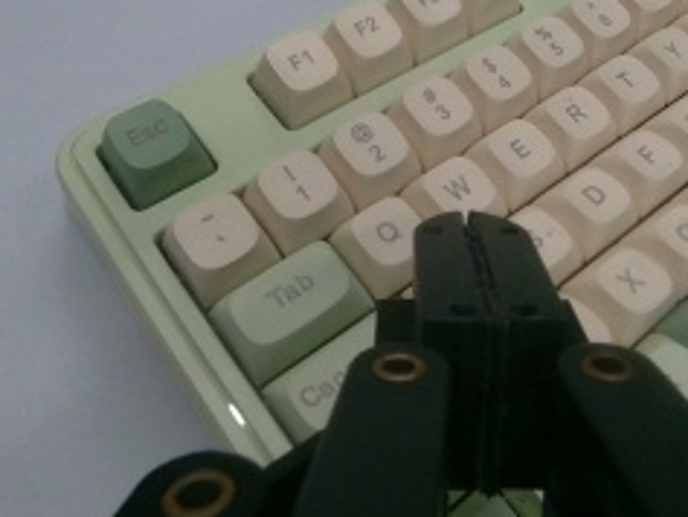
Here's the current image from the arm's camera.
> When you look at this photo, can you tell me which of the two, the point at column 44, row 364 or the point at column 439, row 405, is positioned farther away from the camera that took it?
point at column 44, row 364
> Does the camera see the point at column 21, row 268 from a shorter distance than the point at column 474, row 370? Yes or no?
No
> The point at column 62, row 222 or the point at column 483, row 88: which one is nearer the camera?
point at column 483, row 88
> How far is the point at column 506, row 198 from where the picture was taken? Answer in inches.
5.4
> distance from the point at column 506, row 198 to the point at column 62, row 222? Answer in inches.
4.5
